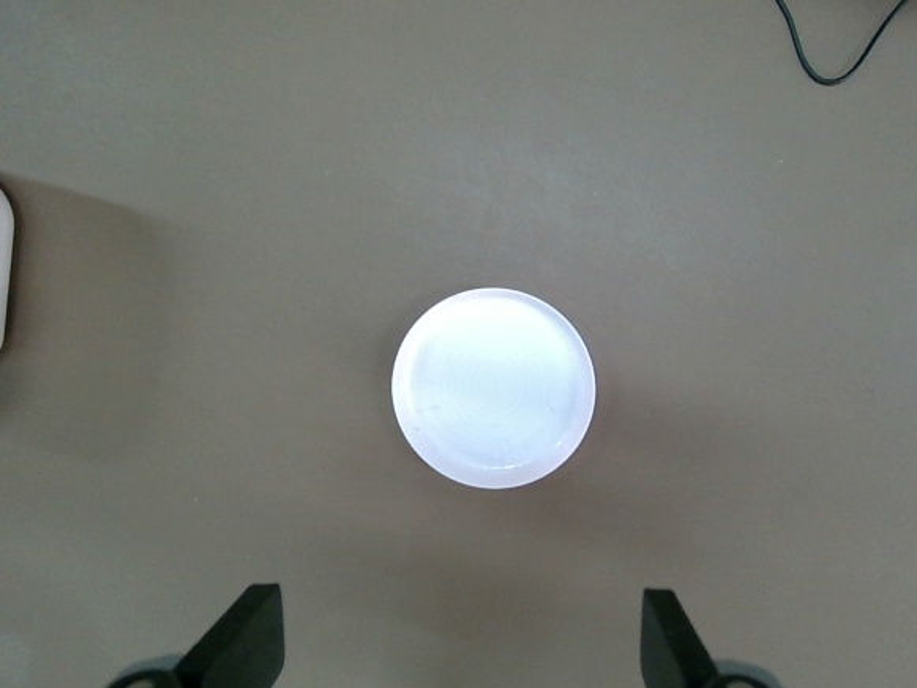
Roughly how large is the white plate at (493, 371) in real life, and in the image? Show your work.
Actual size ≈ 18.4 cm
Edges: (392, 388), (594, 388)
Size in pixels = 594 - 392 = 202 px
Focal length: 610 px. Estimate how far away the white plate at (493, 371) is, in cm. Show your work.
Distance from the camera = focal length × actual size / size in pixels = 610 × 18.4 / 202 = 55.6 cm
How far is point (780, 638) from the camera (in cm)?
59.0
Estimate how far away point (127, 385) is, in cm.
59.9
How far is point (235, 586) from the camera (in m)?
0.624
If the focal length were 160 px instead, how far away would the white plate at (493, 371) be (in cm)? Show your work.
Distance from the camera = focal length × actual size / size in pixels = 160 × 18.4 / 202 = 14.6 cm
